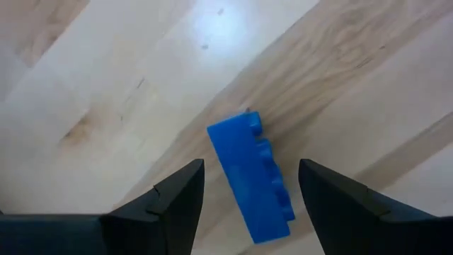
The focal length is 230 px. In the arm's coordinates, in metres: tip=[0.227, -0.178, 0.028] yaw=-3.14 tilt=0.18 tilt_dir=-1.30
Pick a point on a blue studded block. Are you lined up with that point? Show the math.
Blue studded block: at (252, 176)
Where the gripper would land: (249, 170)
Gap right in the picture ≈ 0.000 m
Gap up in the picture ≈ 0.000 m
Picture right, in the arm's axes = (cos(yaw), sin(yaw)) = (cos(-3.14), sin(-3.14)) = (-1.000, -0.002)
Picture up, in the arm's axes = (-sin(yaw), cos(yaw)) = (0.002, -1.000)
Move = gap right × picture right + gap up × picture up = 0.000 × (-1.000, -0.002) + 0.000 × (0.002, -1.000) = (0.000, 0.000) m
New position = tip + move = (0.227, -0.178) + (0.000, 0.000) = (0.227, -0.178) m
Length of the move = √(0.000² + 0.000²) = 0.000 m
Lined up (within 0.02 m)? 0.000 < 0.02, so yes
